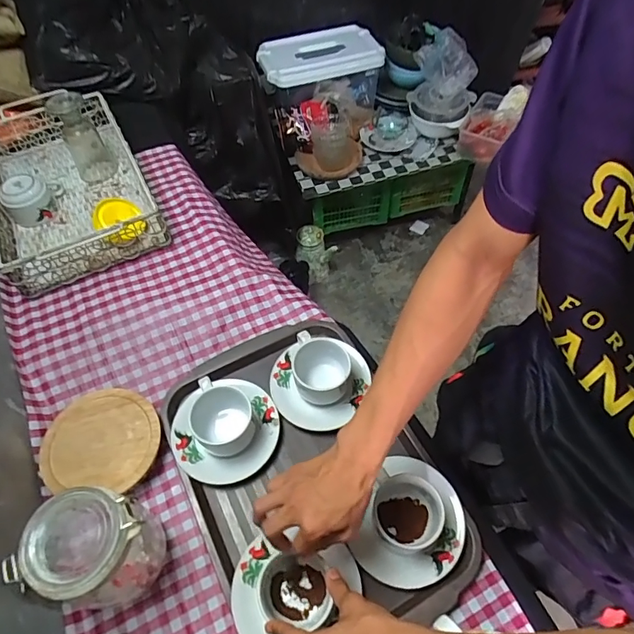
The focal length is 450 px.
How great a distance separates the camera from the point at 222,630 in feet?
1.70

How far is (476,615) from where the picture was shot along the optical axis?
0.52 metres

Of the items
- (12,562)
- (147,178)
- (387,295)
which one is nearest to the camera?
(12,562)

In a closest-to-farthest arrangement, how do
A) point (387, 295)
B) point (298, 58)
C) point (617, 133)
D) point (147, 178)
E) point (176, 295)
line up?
point (617, 133), point (176, 295), point (147, 178), point (298, 58), point (387, 295)

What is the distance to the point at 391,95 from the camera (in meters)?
1.49

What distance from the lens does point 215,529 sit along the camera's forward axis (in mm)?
569

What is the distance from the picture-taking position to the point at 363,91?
4.888 ft

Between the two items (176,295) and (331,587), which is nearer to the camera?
(331,587)

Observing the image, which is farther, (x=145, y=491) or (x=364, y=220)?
(x=364, y=220)

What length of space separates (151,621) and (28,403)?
0.33 m

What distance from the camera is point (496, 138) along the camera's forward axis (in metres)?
1.36

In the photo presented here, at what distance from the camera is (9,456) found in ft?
1.80

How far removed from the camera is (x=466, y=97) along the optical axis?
4.714 feet

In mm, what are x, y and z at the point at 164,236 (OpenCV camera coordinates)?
(-261, -138, 770)

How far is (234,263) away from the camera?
0.77 m

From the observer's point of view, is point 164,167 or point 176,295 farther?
point 164,167

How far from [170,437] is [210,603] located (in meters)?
0.21

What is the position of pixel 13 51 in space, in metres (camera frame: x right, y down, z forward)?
(-0.596, -0.521, 0.886)

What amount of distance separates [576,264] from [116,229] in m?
0.63

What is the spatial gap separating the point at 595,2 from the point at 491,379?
1.192 feet

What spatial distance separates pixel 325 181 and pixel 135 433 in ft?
3.28

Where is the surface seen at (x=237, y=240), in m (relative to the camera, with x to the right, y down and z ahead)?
(-0.147, -0.142, 0.838)

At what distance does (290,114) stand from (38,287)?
938mm
